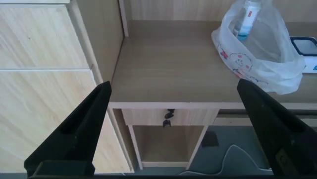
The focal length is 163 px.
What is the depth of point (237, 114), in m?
0.51
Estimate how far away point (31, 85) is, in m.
0.39
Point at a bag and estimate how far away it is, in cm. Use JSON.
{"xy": [257, 50], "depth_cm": 57.6}
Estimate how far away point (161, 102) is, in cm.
43.4
